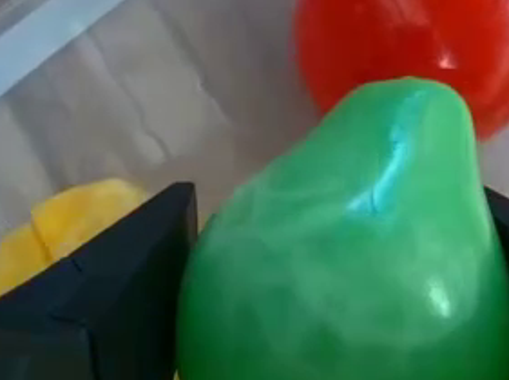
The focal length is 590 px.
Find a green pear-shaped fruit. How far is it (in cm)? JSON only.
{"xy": [348, 324], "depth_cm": 6.8}
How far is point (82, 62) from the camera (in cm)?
14.1
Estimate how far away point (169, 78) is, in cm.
14.3
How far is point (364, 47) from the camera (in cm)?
11.9
